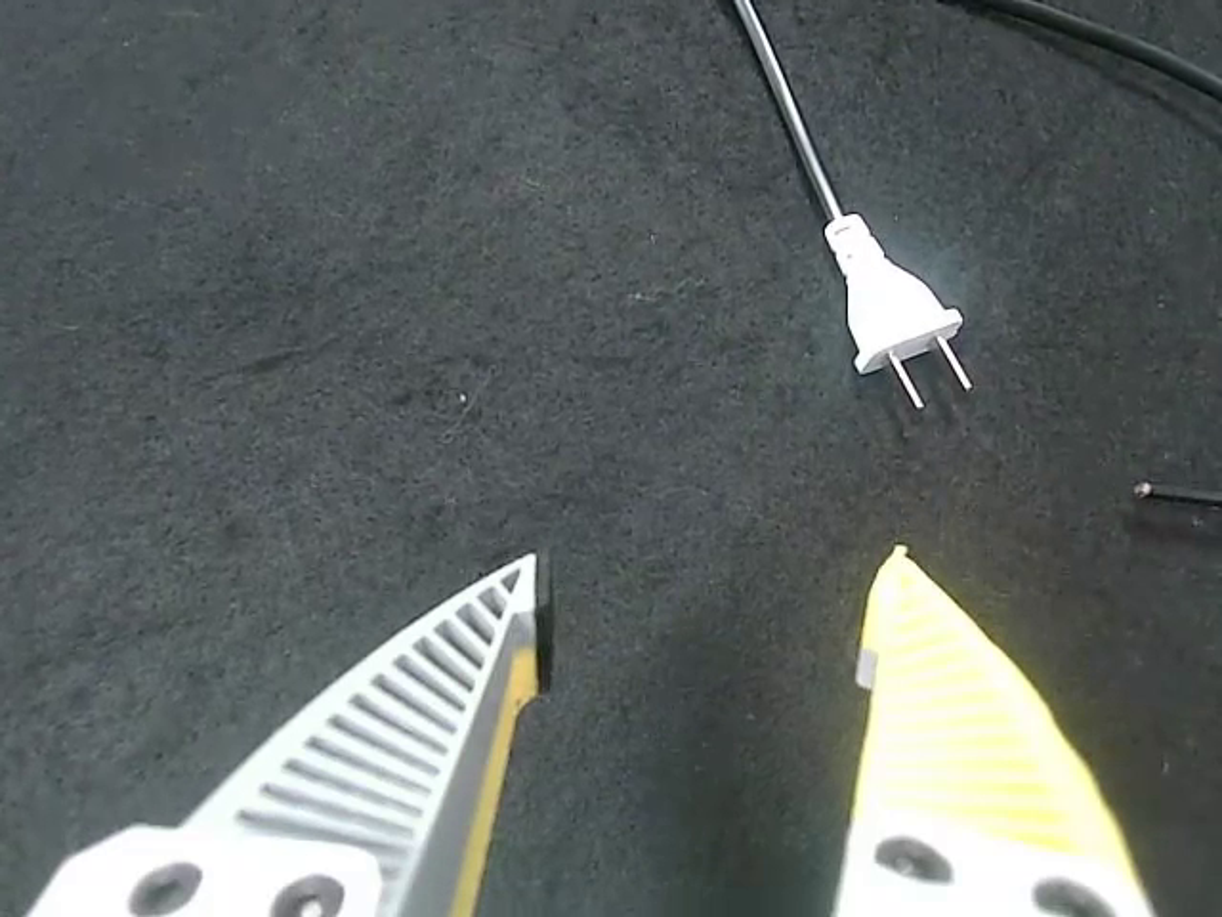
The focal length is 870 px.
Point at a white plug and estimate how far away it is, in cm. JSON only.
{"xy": [898, 316], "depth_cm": 20.2}
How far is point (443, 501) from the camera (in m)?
0.194
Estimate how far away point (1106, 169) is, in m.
0.230
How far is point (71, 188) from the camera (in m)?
0.212
